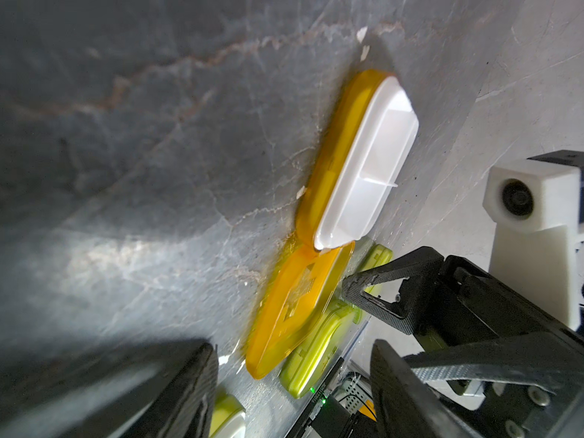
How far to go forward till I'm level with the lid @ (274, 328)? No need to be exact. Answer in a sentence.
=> In the pointing direction, the distance still to close between the jaws and the lid @ (274, 328) is 2 centimetres.
